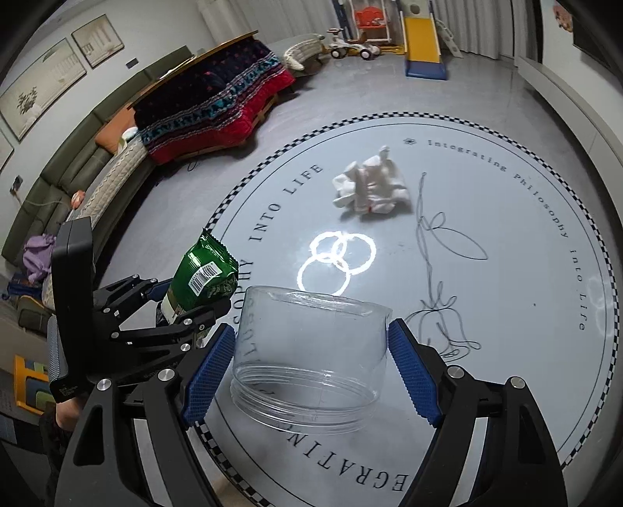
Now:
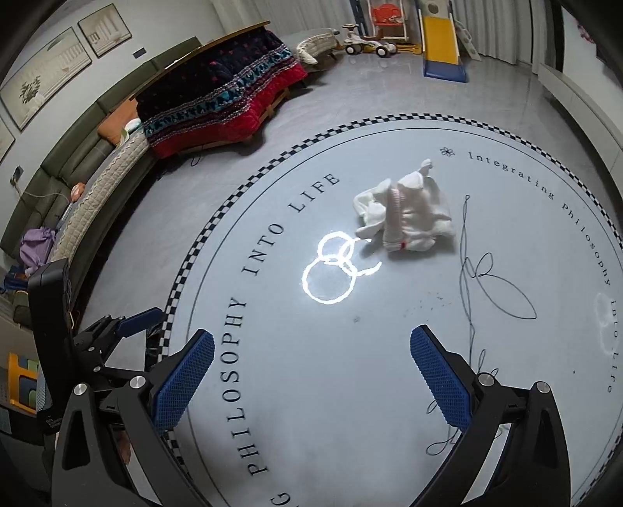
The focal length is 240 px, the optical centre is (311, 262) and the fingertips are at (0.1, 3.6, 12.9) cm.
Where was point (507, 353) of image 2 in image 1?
[462, 285]
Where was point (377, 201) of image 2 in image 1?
[350, 180]
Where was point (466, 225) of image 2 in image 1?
[422, 194]
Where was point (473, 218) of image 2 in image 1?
[429, 188]
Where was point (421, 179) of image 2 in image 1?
[378, 159]
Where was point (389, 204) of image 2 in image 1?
[357, 180]
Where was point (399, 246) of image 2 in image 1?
[367, 209]
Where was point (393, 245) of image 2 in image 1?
[362, 209]
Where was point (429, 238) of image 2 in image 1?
[390, 202]
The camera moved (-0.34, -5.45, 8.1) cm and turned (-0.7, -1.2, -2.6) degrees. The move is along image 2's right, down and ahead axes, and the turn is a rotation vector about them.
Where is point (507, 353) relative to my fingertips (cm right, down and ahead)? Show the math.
Same point in image 1: (462, 285)
Lens distortion: too large to triangulate
Depth by eye ≈ 15.9 cm
Right of the camera ≈ 18.8 cm
Down from the camera ≈ 8.8 cm
From the fingertips = (right, down, depth) - fingertips = (18.8, 8.8, 15.9) - (0.1, 3.6, 12.9) = (18.7, 5.2, 3.0) cm
Between the fingers? no
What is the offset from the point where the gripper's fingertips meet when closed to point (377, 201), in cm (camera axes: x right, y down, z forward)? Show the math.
Same point in image 1: (350, 180)
Lens distortion: too large to triangulate
Depth by eye ≈ 24.8 cm
Right of the camera ≈ 7.2 cm
Down from the camera ≈ -6.6 cm
From the fingertips = (right, down, depth) - fingertips = (7.2, -6.6, 24.8) - (0.1, 3.6, 12.9) = (7.1, -10.2, 11.9) cm
Between the fingers? no
